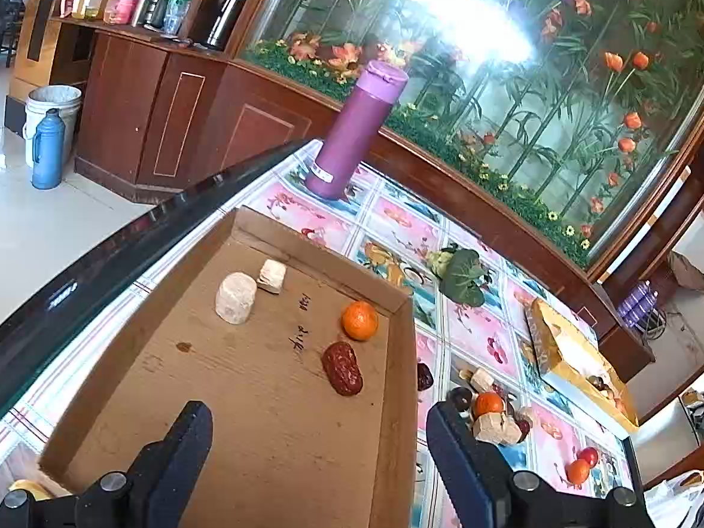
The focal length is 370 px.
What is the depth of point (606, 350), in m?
1.330
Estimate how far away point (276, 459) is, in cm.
23.0
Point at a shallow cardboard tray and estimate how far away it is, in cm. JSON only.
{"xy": [299, 503], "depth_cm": 21.5}
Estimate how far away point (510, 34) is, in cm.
94.0
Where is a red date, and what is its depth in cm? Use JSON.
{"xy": [340, 363], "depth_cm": 28.8}
